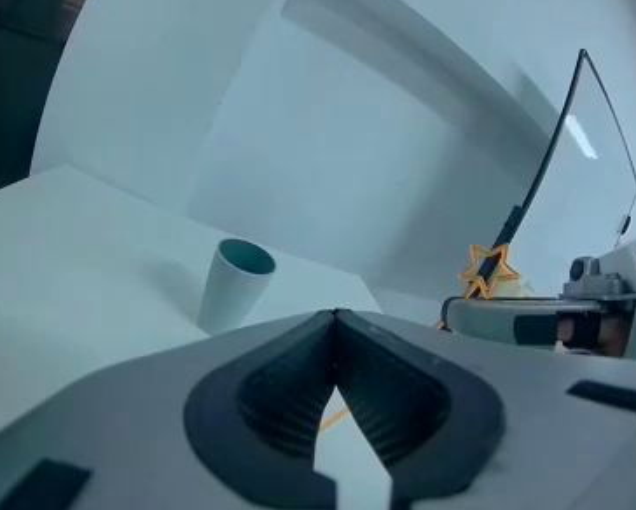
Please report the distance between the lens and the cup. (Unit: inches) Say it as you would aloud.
Twelve inches
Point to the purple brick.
No purple brick in view
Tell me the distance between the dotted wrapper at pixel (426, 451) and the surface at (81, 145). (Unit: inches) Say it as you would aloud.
Not in this picture
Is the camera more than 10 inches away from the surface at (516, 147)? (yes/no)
Yes
